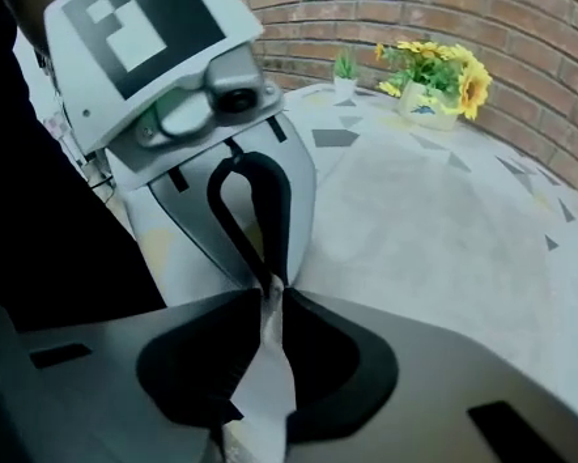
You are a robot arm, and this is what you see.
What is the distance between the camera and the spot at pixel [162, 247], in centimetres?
16.8 cm
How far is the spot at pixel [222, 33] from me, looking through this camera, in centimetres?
6.5 cm
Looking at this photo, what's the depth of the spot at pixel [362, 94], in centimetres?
43.0 cm
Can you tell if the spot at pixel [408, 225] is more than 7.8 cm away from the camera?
Yes
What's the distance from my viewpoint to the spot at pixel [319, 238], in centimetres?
17.6 cm
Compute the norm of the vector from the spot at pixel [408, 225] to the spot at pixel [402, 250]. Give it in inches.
1.3 in
